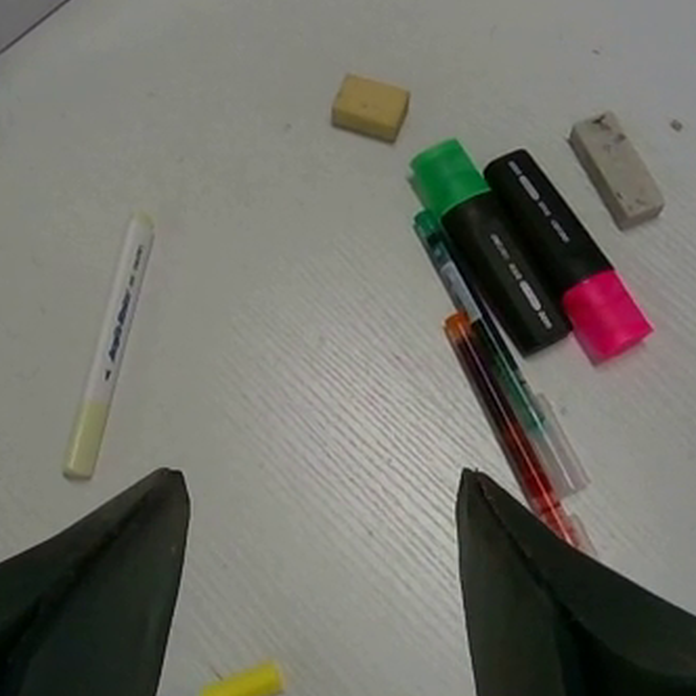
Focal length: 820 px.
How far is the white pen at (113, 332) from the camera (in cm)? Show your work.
Real span ≈ 12.3 cm
Edge pixels: (76, 479), (143, 217)
Apparent span = √((143 - 76)² + (479 - 217)²) = 270 px
Distance = focal length × real span / apparent span = 820 × 12.3 / 270 = 37.4 cm
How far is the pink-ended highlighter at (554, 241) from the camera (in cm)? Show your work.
Real span ≈ 10.6 cm
Edge pixels: (500, 157), (626, 350)
Apparent span = √((626 - 500)² + (350 - 157)²) = 230 px
Distance = focal length × real span / apparent span = 820 × 10.6 / 230 = 37.8 cm
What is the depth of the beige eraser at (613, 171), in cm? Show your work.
Real span ≈ 2.4 cm
Edge pixels: (593, 183), (638, 157)
Apparent span = √((638 - 593)² + (183 - 157)²) = 52 px
Distance = focal length × real span / apparent span = 820 × 2.4 / 52 = 37.8 cm
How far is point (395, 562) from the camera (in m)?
0.33
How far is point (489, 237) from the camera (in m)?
0.36
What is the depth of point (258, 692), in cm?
31.0
